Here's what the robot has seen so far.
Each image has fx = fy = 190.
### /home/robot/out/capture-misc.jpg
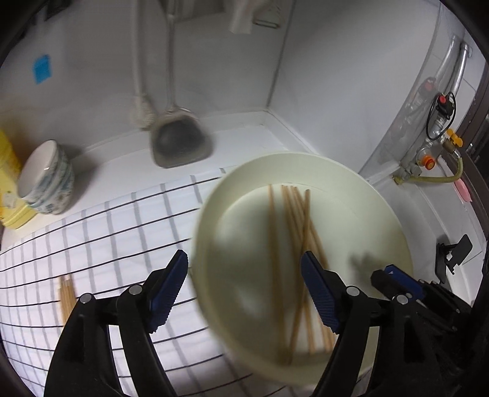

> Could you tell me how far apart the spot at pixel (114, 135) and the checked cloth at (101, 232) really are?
roughly 18.7 centimeters
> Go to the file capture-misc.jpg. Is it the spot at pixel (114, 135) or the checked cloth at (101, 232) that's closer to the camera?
the checked cloth at (101, 232)
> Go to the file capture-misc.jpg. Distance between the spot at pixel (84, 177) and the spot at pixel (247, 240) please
roughly 33.4 centimeters
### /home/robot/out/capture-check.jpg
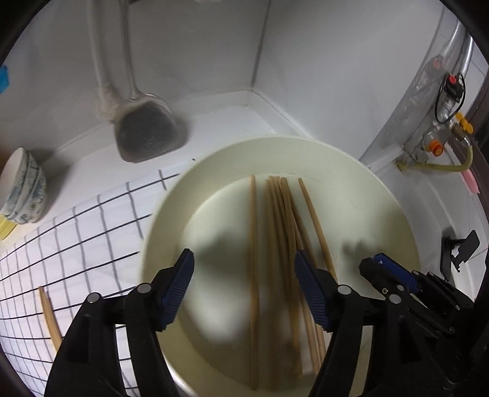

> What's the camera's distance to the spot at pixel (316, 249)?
roughly 19.7 centimeters
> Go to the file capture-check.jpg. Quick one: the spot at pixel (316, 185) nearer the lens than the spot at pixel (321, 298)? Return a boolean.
false
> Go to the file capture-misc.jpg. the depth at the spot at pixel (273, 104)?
roughly 38.8 centimeters
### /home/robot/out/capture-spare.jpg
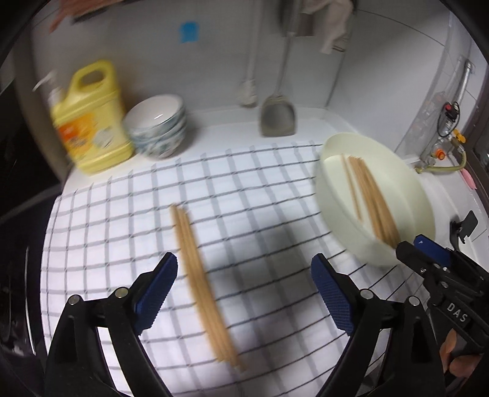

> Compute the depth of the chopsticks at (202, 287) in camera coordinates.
roughly 21.6 centimeters
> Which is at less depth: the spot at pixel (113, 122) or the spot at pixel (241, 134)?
the spot at pixel (113, 122)
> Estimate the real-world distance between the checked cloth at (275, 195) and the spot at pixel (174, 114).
roughly 22.2 centimeters
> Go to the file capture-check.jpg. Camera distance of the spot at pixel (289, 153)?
roughly 21.5 centimeters
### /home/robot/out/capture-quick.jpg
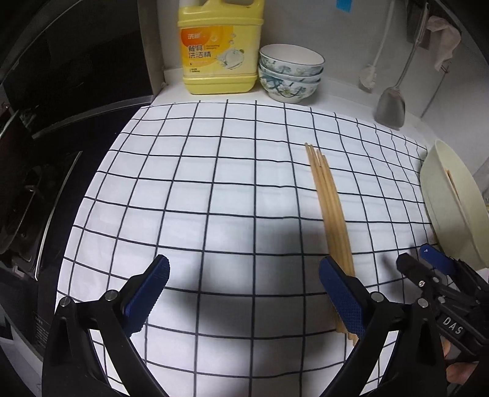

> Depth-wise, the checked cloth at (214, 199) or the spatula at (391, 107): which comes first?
the checked cloth
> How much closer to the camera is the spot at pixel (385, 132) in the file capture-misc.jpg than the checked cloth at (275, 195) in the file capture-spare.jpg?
12.2 centimeters
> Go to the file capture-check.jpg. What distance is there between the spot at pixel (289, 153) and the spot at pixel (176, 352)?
roughly 23.0 centimeters
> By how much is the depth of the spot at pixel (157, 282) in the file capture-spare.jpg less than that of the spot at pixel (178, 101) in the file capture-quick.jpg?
22.0 centimeters
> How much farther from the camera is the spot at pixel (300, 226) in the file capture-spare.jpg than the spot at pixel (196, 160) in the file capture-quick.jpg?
6.5 centimeters
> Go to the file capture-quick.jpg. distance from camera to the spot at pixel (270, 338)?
roughly 12.9 centimeters
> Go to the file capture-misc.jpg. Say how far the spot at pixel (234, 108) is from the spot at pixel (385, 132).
roughly 30.1 centimeters
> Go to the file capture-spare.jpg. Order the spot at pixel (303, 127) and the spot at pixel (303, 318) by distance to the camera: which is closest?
the spot at pixel (303, 318)
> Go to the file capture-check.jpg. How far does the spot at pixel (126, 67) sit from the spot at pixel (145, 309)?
roughly 30.5 centimeters
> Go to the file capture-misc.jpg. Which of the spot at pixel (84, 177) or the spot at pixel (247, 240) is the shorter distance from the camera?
the spot at pixel (247, 240)
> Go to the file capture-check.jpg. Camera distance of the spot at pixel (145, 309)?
roughly 5.9 centimeters
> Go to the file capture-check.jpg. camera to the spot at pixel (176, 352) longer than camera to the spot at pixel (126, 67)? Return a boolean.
false
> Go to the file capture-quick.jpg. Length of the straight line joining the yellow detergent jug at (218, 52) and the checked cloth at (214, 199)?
roughly 24.6 centimeters
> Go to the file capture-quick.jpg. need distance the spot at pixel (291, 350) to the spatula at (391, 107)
roughly 47.0 centimeters
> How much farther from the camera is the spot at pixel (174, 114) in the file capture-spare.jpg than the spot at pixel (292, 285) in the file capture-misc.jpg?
7.3 centimeters
